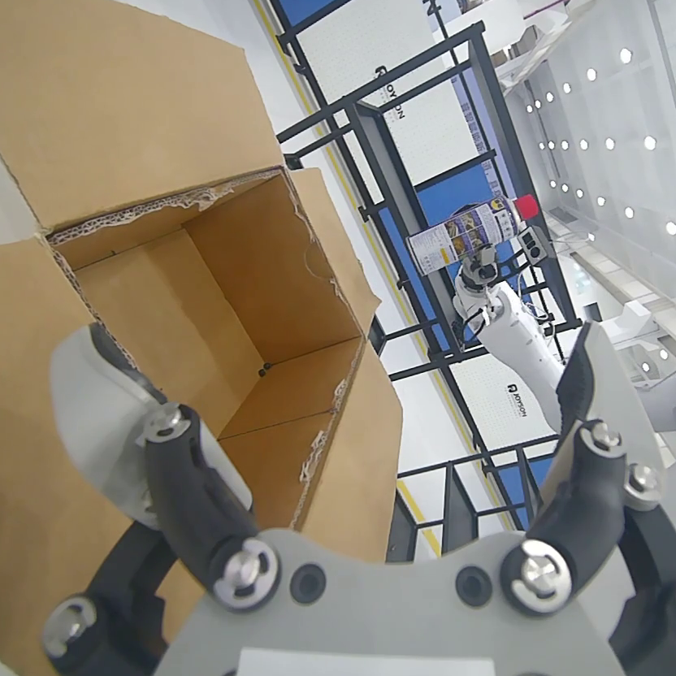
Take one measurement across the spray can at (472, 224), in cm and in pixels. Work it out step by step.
Actual size: about 6.3 cm
Opposite edges: (465, 208), (482, 248)
Size in pixels = sqrt((482 - 465)^2 + (248 - 208)^2) = 43 px
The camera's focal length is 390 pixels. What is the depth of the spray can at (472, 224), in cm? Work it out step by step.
Distance = focal length * actual size / size in pixels = 390 * 6.3 / 43 = 57.1 cm
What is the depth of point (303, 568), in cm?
6.1
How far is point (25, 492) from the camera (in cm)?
11.1
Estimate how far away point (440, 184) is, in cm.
305.5
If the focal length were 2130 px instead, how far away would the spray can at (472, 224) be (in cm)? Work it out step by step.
Distance = focal length * actual size / size in pixels = 2130 * 6.3 / 43 = 312.1 cm
